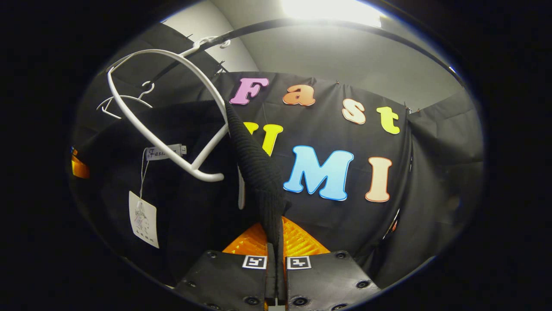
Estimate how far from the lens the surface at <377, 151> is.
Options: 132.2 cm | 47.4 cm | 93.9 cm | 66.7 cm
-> 66.7 cm
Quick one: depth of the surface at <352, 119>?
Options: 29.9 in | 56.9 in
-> 29.9 in
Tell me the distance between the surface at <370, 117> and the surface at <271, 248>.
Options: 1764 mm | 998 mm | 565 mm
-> 998 mm
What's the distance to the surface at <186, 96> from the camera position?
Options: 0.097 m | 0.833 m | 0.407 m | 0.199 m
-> 0.833 m
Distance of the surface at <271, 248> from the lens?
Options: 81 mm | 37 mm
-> 81 mm
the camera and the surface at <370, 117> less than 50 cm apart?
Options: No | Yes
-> No
